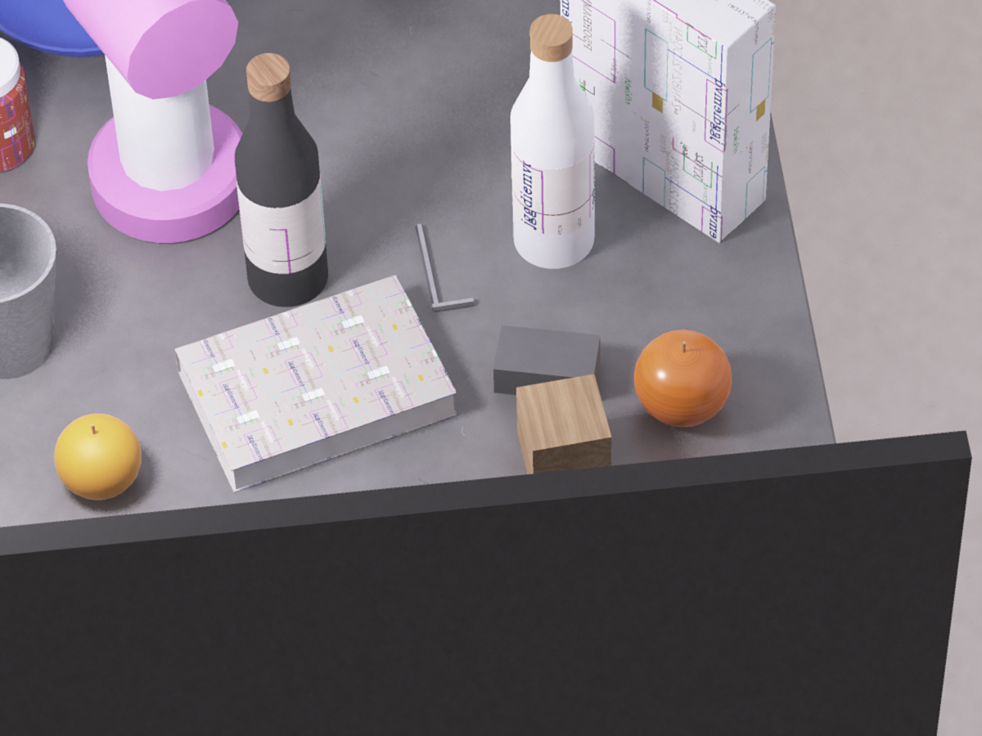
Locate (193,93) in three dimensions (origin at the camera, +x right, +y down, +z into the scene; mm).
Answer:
(-216, -199, 2963)

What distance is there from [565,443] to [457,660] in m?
0.371

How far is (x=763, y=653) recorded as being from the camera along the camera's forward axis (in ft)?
8.356

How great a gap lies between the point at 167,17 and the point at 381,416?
0.321 m

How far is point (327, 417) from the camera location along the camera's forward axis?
9.544ft

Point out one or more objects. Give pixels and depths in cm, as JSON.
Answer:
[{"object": "bottle", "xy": [552, 154], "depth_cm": 291.6}]

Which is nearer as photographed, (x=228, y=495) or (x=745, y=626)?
(x=745, y=626)

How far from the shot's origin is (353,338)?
2.951m

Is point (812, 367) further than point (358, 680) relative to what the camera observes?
Yes

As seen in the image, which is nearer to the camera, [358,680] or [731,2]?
[358,680]

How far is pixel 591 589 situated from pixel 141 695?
0.286 m

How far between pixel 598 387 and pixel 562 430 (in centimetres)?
10.1

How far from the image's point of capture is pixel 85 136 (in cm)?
310.7

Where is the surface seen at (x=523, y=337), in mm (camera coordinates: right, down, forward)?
(23, -22, 2948)

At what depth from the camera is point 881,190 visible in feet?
13.416

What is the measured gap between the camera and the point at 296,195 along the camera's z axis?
290.7 cm

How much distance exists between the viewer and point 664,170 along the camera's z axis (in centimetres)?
302.0

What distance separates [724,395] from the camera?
2903 millimetres
